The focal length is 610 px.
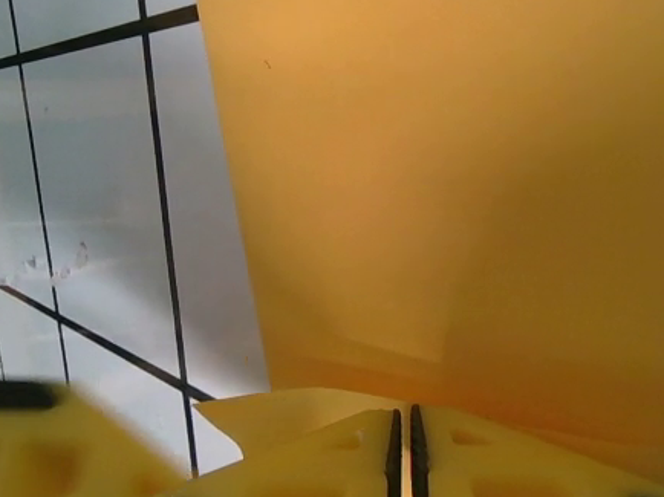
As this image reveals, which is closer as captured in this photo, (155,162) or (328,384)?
(328,384)

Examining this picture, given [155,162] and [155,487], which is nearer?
[155,487]

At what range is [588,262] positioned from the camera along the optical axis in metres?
0.077

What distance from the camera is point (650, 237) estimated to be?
0.231ft

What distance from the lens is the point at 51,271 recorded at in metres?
0.249

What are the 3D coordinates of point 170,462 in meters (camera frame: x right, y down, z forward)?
(-0.026, 0.034, 0.101)

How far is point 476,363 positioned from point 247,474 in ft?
0.133

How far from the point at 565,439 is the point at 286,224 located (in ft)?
0.223

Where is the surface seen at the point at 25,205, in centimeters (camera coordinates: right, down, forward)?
(-12.4, -1.8, 25.8)

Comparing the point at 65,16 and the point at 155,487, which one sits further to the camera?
the point at 65,16

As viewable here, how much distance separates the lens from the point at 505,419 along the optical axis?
0.306 ft

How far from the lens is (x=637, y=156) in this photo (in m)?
0.069

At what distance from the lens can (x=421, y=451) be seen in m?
0.077

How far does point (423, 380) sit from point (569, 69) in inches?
2.28

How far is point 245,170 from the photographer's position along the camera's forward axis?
0.135m

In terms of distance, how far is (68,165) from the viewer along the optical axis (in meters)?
0.215

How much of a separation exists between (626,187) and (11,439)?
0.098 metres
